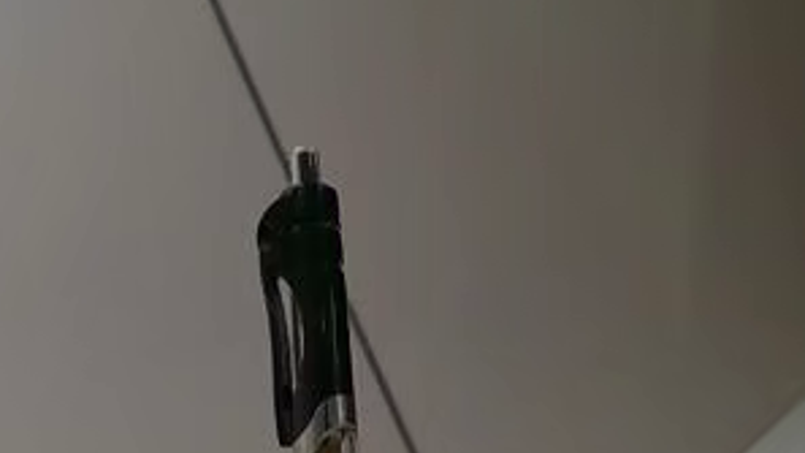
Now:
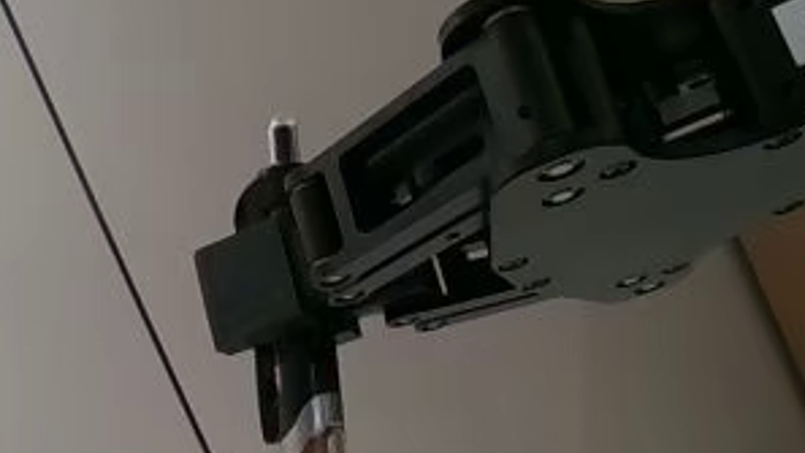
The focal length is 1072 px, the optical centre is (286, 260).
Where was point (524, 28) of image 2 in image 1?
moved
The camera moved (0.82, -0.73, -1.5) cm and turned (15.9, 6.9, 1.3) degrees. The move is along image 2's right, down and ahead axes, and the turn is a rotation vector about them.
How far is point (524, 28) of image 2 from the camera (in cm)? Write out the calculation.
In image 1: it moved, so can't triangulate
Depth by eye ≈ 14.2 cm
